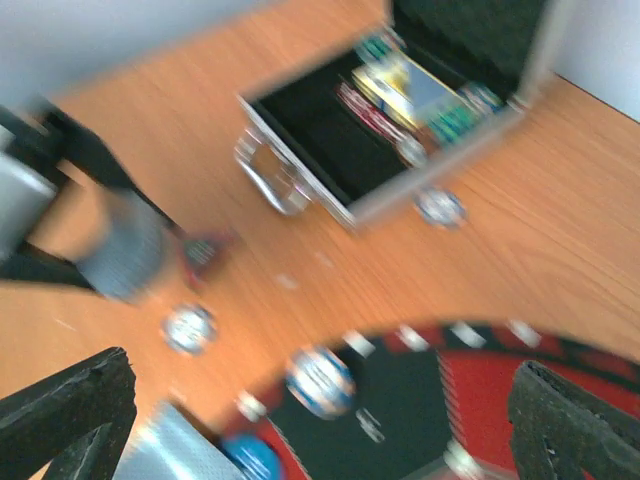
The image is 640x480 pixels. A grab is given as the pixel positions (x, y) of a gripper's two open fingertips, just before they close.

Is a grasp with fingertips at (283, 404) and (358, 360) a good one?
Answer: Yes

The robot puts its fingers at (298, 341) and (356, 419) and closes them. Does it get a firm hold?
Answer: Yes

